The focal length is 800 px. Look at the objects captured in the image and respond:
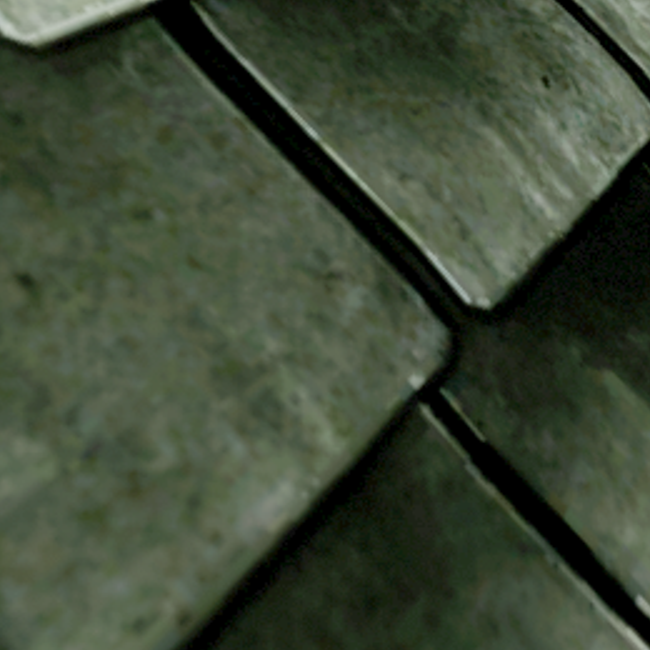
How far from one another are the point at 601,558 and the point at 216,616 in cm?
47

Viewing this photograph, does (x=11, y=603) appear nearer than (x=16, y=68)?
Yes

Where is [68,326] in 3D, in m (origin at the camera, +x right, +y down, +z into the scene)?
(-0.24, 0.00, 0.72)

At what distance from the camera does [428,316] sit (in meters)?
0.94

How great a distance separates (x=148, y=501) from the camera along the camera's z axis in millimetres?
666

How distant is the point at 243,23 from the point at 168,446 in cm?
59

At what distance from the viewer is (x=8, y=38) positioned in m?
0.84

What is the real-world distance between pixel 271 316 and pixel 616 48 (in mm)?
931

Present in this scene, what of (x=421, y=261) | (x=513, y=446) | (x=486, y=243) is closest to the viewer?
(x=513, y=446)

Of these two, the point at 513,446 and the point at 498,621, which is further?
the point at 513,446

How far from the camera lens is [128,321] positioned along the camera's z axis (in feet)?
2.46

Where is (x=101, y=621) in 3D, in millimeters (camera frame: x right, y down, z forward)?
(-180, 238, 602)

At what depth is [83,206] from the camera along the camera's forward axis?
0.80 m

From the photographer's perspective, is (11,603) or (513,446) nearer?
(11,603)

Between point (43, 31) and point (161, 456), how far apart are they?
1.60 feet

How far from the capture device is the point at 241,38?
3.38 ft

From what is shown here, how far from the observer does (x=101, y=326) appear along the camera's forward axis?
2.41 feet

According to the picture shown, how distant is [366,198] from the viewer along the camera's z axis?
989 mm

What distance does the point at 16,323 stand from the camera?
0.70 meters

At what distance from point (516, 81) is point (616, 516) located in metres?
0.66

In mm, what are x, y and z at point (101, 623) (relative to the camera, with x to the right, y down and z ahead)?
(-179, 239, 601)

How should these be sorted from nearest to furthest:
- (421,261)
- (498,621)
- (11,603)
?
(11,603) → (498,621) → (421,261)

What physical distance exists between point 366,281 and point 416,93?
35 centimetres
